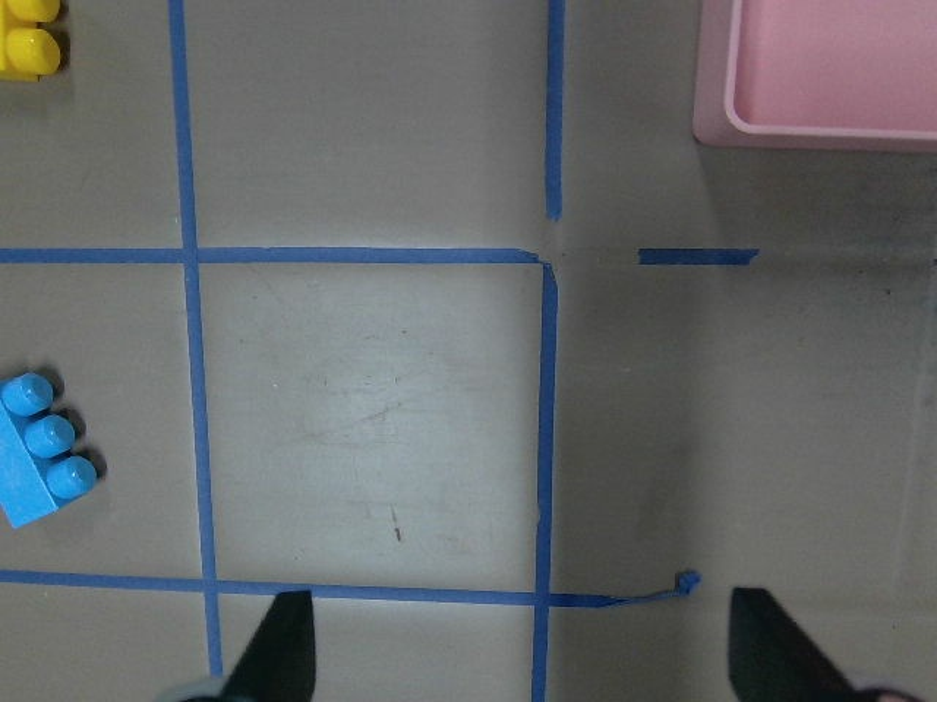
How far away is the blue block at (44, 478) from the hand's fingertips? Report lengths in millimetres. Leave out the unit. 424
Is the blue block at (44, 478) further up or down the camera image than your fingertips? up
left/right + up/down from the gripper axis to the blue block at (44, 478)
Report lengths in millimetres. left: 303, down: 61
